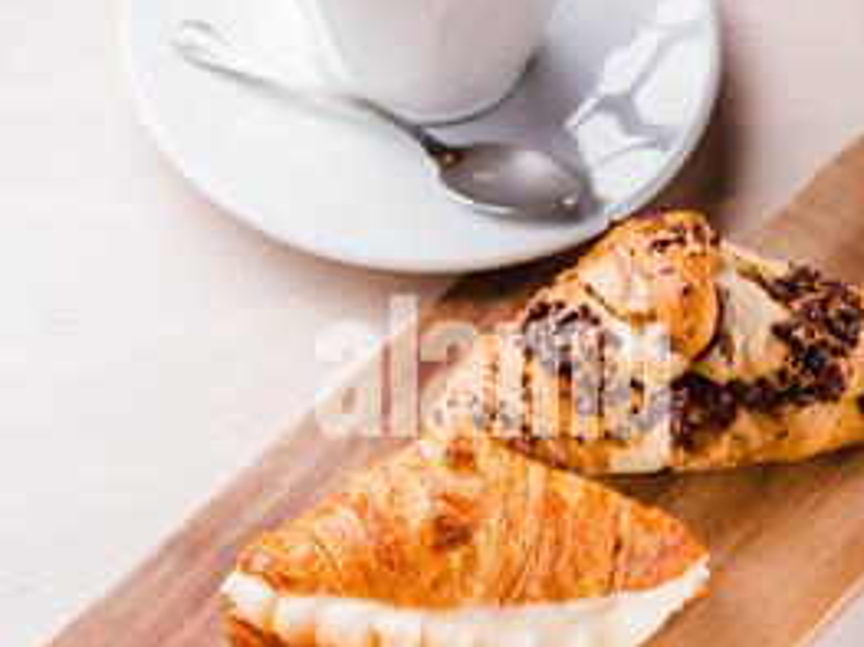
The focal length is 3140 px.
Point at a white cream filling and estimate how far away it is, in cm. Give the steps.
Pixel: (471, 628)
Edge pixels: (234, 609), (698, 592)
Apparent span = sqrt((698 - 234)**2 + (609 - 592)**2) = 464 px
True span ~ 11.0 cm
Depth = focal length * true span / apparent span = 3140 * 11.0 / 464 = 74.4 cm
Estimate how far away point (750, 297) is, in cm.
77.9
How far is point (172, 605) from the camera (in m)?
0.759
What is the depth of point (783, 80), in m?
0.883
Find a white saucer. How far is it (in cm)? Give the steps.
Pixel: (366, 169)
Edge pixels: (129, 77), (714, 96)
Apparent span = sqrt((714 - 129)**2 + (96 - 77)**2) = 585 px
True span ~ 15.7 cm
Depth = focal length * true span / apparent span = 3140 * 15.7 / 585 = 84.3 cm
